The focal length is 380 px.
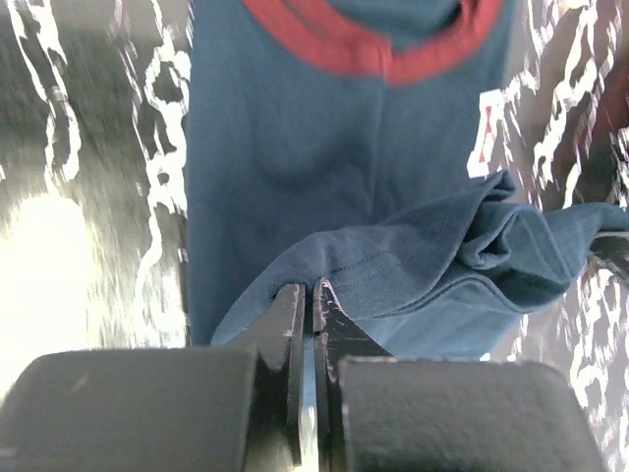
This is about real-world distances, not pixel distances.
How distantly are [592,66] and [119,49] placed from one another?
38.4 cm

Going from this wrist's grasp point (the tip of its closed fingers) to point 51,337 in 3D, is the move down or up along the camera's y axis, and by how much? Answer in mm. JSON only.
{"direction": "down", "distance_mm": 37}

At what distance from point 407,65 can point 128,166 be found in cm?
19.0

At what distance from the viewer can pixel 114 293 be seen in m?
0.227

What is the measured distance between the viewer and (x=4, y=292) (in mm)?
205

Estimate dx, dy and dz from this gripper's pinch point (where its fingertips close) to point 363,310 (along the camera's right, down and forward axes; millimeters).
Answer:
(20, 8, 0)

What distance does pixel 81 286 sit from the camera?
0.219 m

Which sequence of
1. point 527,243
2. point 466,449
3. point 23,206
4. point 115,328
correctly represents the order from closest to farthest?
1. point 466,449
2. point 527,243
3. point 23,206
4. point 115,328

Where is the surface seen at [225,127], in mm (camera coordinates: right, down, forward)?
(-55, -68, 231)

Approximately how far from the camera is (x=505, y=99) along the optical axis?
31.1cm

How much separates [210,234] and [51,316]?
0.328 feet

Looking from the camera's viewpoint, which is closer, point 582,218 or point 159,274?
point 582,218

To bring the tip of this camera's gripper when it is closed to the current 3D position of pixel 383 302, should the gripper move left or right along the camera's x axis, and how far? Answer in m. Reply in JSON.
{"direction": "right", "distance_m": 0.029}

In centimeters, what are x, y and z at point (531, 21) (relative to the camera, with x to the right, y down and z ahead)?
(17.4, -17.6, 30.6)

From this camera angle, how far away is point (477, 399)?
3.2 cm

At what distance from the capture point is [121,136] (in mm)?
212

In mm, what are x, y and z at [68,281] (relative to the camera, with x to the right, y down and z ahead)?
(-141, 24, 216)

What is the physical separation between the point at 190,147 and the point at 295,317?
0.162 m

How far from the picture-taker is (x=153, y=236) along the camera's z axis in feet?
0.752

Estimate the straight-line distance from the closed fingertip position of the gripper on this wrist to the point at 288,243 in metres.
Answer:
0.106

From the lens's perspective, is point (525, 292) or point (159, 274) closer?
point (525, 292)

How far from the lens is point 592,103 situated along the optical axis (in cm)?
35.1

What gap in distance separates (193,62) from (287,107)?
60 mm

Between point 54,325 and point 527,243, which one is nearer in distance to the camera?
point 527,243

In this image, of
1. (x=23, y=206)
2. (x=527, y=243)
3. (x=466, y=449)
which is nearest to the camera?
(x=466, y=449)

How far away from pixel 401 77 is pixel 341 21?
55 mm

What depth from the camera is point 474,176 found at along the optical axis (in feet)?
0.996
